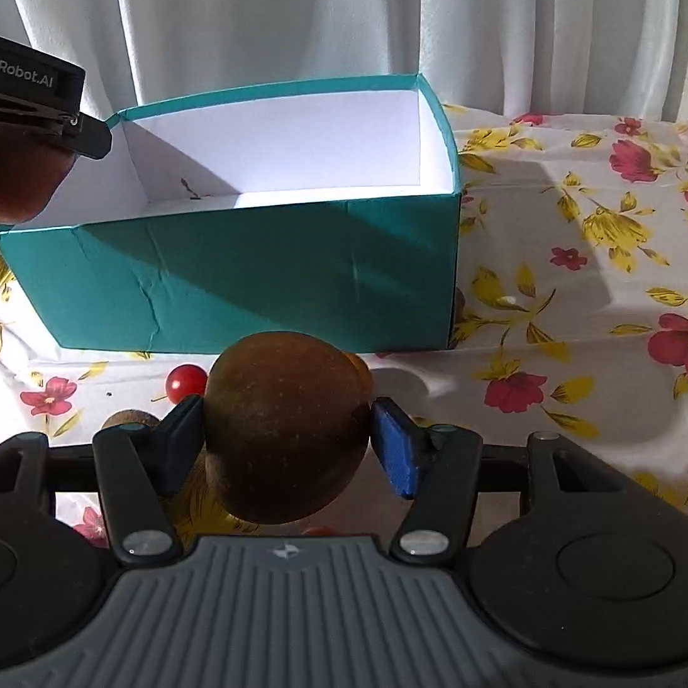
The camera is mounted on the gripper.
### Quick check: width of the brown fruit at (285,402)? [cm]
Approx. 4.4 cm.

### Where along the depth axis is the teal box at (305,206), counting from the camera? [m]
Approx. 0.218 m.

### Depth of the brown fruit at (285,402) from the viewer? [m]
Approx. 0.116 m.

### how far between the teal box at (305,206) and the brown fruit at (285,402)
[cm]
Approx. 12.4 cm.

